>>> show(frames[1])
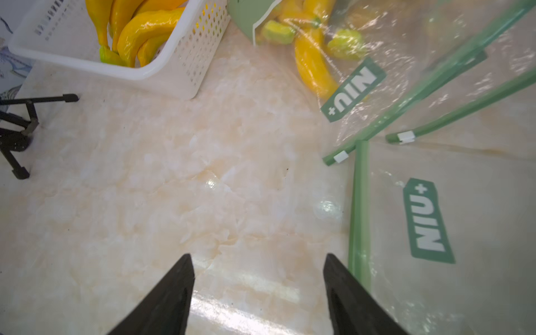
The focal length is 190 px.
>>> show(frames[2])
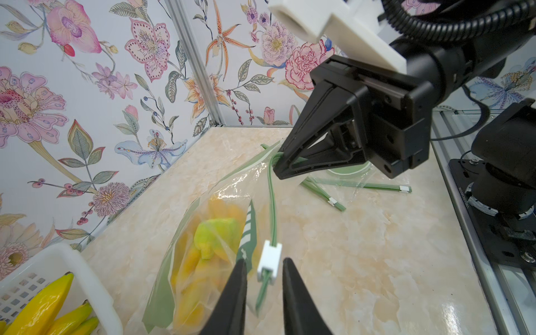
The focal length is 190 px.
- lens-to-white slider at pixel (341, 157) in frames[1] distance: 23.1cm
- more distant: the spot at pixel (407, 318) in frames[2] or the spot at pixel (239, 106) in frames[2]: The spot at pixel (239, 106) in frames[2]
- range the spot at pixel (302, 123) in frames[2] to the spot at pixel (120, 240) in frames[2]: 48.8cm
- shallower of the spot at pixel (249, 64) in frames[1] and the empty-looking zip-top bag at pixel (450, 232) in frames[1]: The empty-looking zip-top bag at pixel (450, 232) in frames[1]
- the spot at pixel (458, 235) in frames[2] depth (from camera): 28.3cm
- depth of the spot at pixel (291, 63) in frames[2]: 59.3cm
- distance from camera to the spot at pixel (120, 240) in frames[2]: 42.3cm
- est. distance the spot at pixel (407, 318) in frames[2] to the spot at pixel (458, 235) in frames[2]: 14.8cm
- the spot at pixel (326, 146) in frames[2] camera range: 17.1cm
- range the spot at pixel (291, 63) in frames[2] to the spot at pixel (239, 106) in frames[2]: 27.2cm
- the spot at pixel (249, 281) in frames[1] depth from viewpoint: 21.9cm
